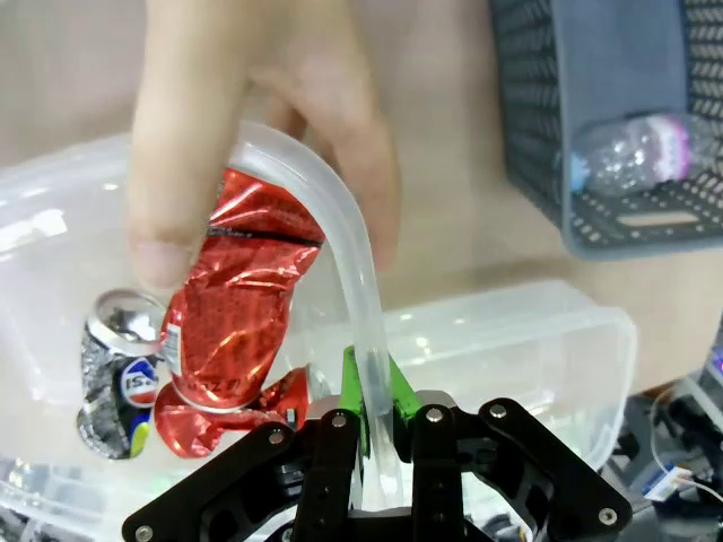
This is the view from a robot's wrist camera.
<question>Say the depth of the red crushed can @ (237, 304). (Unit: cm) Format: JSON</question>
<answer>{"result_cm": 15.8}</answer>
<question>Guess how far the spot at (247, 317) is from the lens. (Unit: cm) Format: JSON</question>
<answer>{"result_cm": 16.1}</answer>
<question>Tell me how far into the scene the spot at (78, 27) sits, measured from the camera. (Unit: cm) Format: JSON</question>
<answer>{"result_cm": 24.0}</answer>
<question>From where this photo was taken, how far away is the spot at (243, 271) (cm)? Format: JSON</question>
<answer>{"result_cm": 15.4}</answer>
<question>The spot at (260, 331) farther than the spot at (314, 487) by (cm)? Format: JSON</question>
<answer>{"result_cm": 8.3}</answer>
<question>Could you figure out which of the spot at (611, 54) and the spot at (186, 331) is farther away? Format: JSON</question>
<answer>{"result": "spot at (611, 54)"}</answer>
